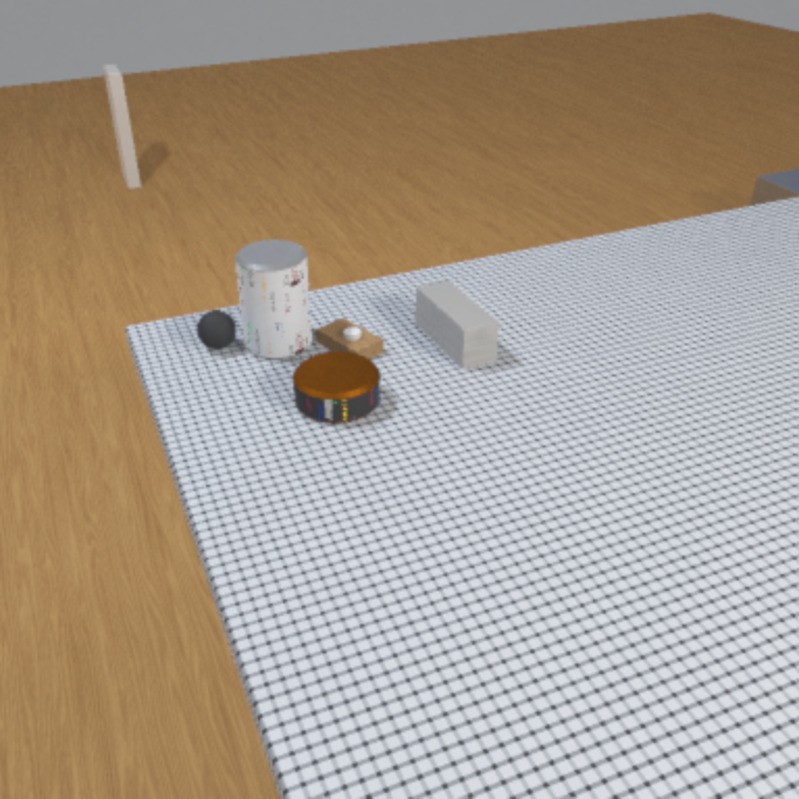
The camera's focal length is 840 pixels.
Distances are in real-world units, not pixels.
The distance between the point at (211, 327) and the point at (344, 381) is 18 cm.
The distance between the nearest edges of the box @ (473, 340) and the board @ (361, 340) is 6 cm.
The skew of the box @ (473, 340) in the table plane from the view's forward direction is 25°.
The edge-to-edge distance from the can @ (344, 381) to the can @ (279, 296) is 5 cm.
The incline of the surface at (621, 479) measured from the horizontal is 0°.
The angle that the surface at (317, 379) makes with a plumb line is 89°.
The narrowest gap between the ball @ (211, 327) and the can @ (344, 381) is 11 cm.
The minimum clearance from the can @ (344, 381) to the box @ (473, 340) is 10 cm.
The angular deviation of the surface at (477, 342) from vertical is 0°.
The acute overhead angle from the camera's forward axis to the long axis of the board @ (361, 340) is 44°.
